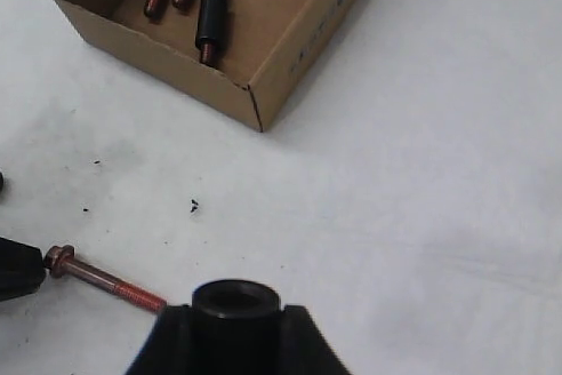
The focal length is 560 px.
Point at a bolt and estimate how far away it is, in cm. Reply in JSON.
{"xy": [62, 261], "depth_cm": 32.9}
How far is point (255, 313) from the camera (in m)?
0.100
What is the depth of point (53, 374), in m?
0.314
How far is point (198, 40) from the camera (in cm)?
35.0
